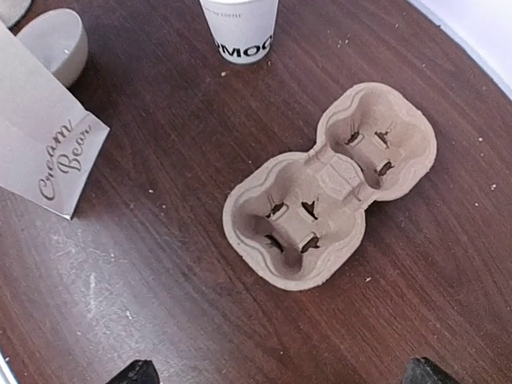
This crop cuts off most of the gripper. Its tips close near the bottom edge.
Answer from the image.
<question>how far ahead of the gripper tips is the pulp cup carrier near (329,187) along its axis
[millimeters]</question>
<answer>Still 201 mm.</answer>
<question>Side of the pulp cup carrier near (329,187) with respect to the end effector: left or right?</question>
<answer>The pulp cup carrier near (329,187)? right.</answer>
